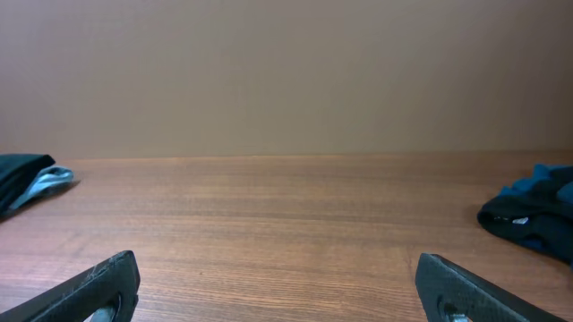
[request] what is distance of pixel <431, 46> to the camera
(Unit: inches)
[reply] Maybe 19.6 inches.
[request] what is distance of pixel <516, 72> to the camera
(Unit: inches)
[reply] Maybe 19.6 inches.
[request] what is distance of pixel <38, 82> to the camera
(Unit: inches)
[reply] Maybe 25.4 inches.
